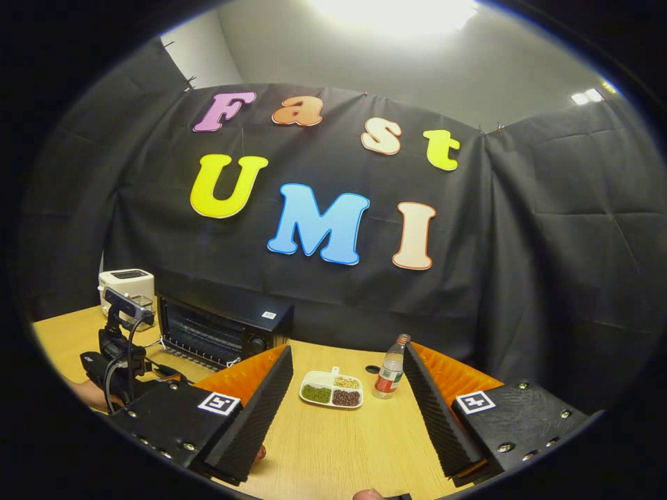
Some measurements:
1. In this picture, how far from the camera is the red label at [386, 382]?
424 mm
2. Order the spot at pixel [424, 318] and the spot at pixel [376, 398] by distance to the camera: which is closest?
The spot at pixel [376, 398]
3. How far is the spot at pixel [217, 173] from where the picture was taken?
803 mm
